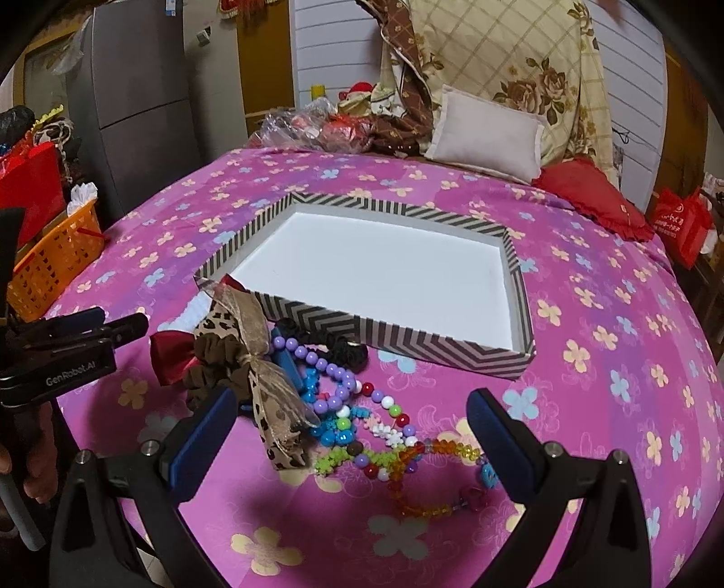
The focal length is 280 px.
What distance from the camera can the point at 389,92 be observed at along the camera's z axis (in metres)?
0.822

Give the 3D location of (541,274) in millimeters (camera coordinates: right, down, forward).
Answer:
(263, -47, 310)

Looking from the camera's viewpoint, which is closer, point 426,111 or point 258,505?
point 258,505

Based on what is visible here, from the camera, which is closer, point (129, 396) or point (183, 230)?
point (129, 396)

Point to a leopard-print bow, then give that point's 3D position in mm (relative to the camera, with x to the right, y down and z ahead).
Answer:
[267, 407], at (-47, 56, 147)

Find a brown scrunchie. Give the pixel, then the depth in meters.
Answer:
(217, 367), 0.179 meters

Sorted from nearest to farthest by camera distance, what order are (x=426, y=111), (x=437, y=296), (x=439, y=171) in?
(x=437, y=296) → (x=439, y=171) → (x=426, y=111)

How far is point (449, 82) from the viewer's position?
0.753 m

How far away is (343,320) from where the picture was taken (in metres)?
0.220

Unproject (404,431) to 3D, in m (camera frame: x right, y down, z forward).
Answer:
(0.038, 0.084, 0.176)

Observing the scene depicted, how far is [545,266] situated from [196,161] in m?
1.614

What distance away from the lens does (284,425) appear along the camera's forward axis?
13.8 centimetres

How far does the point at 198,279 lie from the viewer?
10.14 inches

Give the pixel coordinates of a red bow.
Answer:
(174, 358)

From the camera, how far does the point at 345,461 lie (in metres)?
0.168

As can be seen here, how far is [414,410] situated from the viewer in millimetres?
194

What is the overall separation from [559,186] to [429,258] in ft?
2.066

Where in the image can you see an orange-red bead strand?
[421, 480]

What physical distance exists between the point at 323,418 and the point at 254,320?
0.082 meters

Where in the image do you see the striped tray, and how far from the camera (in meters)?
[407,346], 0.216 meters

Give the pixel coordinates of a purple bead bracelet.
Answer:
(326, 371)

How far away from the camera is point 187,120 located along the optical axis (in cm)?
101.3

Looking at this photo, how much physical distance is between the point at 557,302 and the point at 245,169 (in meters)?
0.766
